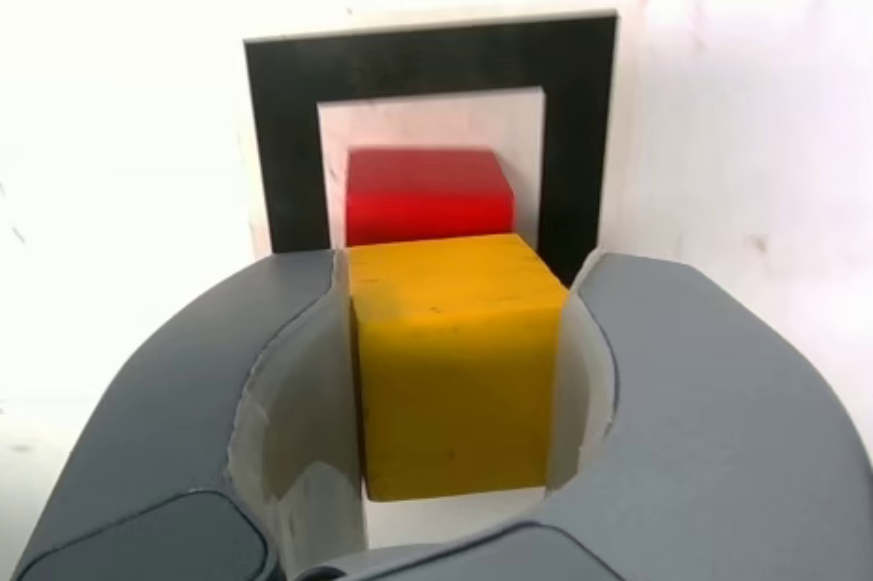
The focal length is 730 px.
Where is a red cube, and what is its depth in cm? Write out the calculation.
Location: (403, 193)
Endpoints: (345, 196), (512, 196)
Size in pixels = 512 - 345 = 167 px
Physical size ≈ 3.9 cm
Depth = focal length · physical size / size in pixels = 730 · 3.9 / 167 = 17.0 cm
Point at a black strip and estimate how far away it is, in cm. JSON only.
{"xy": [562, 57], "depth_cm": 19.1}
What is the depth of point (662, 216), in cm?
21.2
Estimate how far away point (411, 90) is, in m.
0.197
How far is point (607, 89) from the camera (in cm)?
19.5
